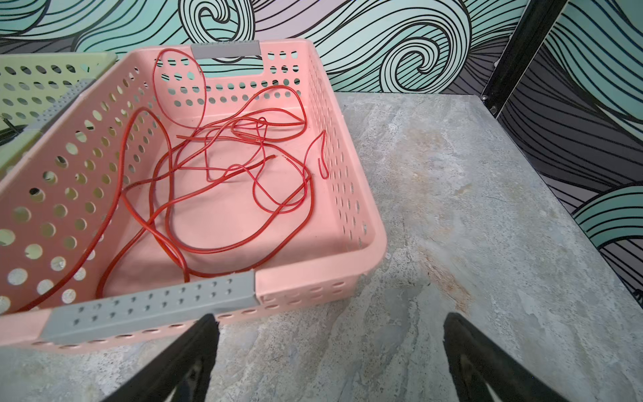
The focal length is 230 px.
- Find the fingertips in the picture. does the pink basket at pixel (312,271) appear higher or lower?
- Higher.
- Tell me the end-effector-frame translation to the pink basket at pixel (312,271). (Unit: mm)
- Left 8mm, then up 8mm, then forward 23mm.
